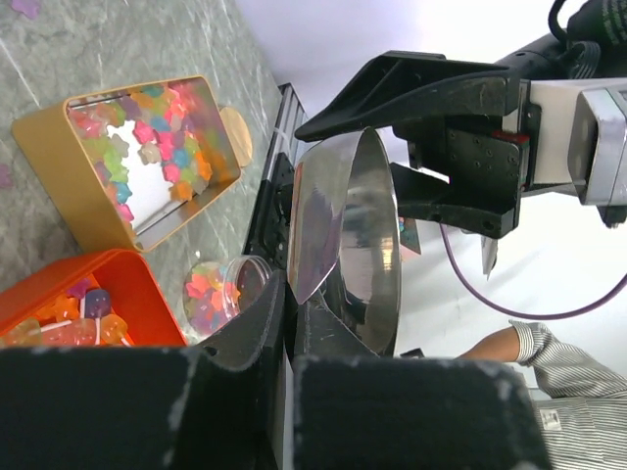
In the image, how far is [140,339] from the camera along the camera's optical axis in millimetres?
305

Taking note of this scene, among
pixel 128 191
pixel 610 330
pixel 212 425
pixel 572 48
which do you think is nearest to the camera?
pixel 212 425

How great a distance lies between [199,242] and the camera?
0.424m

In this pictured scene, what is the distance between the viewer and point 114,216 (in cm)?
26.5

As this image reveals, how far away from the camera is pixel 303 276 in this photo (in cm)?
12.0

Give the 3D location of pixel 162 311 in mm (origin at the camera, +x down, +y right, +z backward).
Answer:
(56, -114, -290)

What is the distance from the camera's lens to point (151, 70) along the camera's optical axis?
39.6cm

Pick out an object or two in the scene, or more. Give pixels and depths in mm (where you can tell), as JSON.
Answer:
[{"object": "orange tray", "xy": [137, 294], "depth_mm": 285}, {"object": "silver scoop", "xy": [353, 225]}, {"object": "gold tray", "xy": [49, 167], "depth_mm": 260}, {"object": "small clear round tub", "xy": [221, 294]}]

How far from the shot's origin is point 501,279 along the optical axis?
1267 millimetres

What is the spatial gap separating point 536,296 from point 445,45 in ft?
3.234

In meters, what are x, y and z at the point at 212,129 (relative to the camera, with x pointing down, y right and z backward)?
(-0.118, -0.109, -0.419)

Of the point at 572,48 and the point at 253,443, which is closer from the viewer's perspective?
the point at 253,443

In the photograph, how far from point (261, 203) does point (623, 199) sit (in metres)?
0.461

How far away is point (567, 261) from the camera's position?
116.6 cm

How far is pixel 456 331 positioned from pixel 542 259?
0.458 metres

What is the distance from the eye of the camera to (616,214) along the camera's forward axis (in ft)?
0.551

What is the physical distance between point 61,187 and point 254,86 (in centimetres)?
42.0

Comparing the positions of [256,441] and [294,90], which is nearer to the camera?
[256,441]
